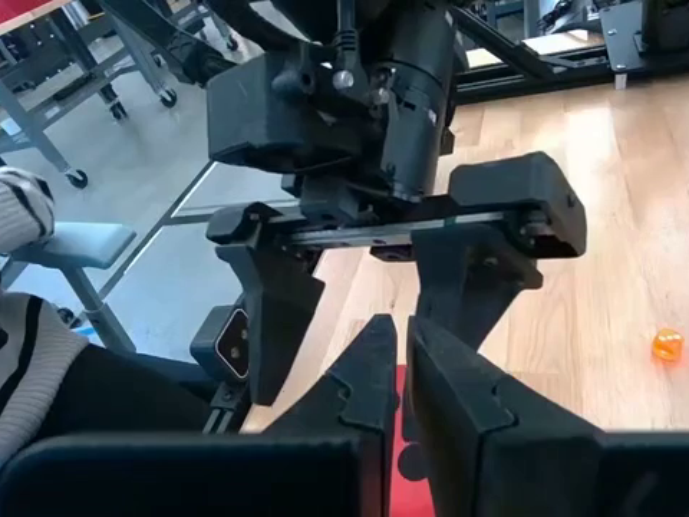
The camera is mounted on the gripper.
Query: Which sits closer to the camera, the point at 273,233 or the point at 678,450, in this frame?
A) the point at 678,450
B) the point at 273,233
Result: A)
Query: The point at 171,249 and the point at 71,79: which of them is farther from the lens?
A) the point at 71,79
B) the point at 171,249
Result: A)
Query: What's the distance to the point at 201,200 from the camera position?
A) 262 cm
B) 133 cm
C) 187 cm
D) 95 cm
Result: A)
